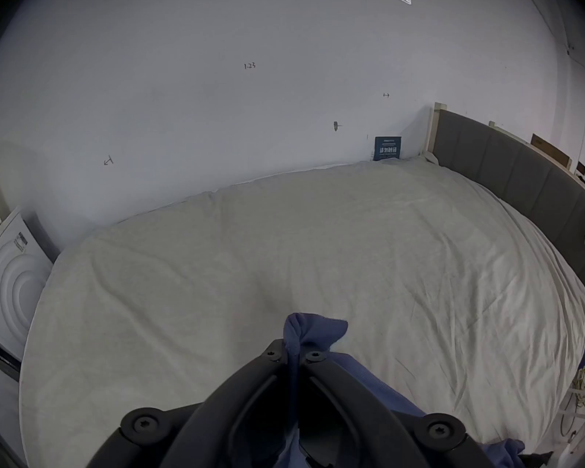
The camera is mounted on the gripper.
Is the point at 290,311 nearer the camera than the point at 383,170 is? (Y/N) Y.
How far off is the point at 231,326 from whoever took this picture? Approx. 13.4 inches.
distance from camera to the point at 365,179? Approx. 29.7 inches.
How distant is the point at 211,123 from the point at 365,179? Approx. 24.7 inches.
